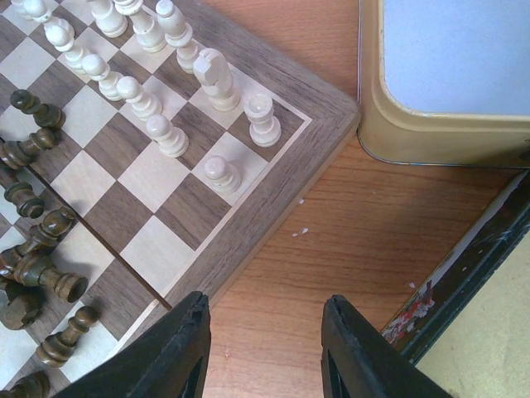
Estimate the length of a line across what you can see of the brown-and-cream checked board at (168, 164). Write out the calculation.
Actual span: about 18.1 cm
Endpoints: (42, 192), (358, 122)
Span in pixels = sqrt((358 - 42)^2 + (192 - 122)^2) = 324 px
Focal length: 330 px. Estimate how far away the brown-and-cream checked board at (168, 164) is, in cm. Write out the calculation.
Depth = focal length * actual span / span in pixels = 330 * 18.1 / 324 = 18.4 cm
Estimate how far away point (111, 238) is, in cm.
17.2
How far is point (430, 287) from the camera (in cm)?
15.9
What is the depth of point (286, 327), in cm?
17.5
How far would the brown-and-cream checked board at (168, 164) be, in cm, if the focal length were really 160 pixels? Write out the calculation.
Depth = focal length * actual span / span in pixels = 160 * 18.1 / 324 = 8.9 cm
